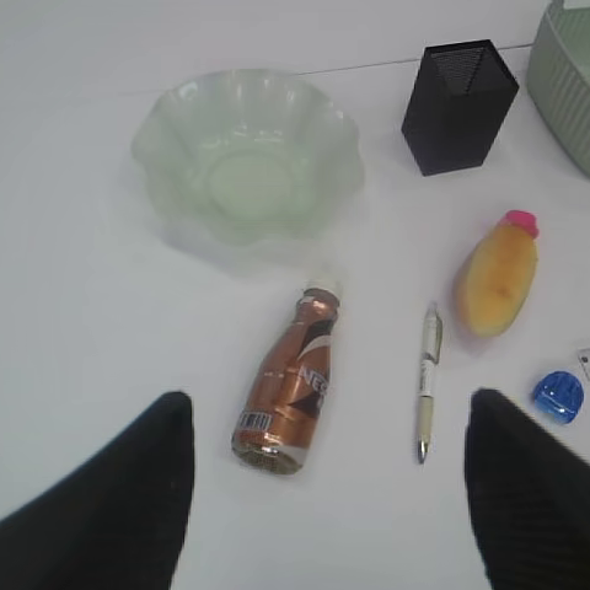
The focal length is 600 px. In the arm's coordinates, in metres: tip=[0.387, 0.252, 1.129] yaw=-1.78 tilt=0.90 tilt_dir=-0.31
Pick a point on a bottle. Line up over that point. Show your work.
Bottle: at (275, 427)
Where the gripper would land: (257, 575)
Offset right in the picture ~ 0.005 m
Offset up in the picture ~ 0.091 m
Picture right, in the arm's axes = (cos(yaw), sin(yaw)) = (cos(-1.78), sin(-1.78)) = (-0.208, -0.978)
Picture up, in the arm's axes = (-sin(yaw), cos(yaw)) = (0.978, -0.208)
Move = offset right * picture right + offset up * picture up = 0.005 * (-0.208, -0.978) + 0.091 * (0.978, -0.208) = (0.088, -0.024) m
New position = tip + move = (0.387, 0.252) + (0.088, -0.024) = (0.475, 0.228) m
Distance to move = sqrt(0.088**2 + (-0.024)**2) = 0.091 m
Lined up before moving (within 0.02 m)? 0.091 >= 0.02, so no
